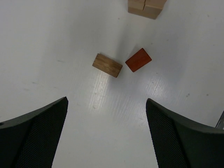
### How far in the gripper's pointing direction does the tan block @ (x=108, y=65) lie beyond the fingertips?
13.6 centimeters

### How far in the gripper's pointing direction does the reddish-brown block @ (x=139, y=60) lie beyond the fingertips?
13.2 centimeters

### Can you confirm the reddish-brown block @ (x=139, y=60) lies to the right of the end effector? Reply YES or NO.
YES

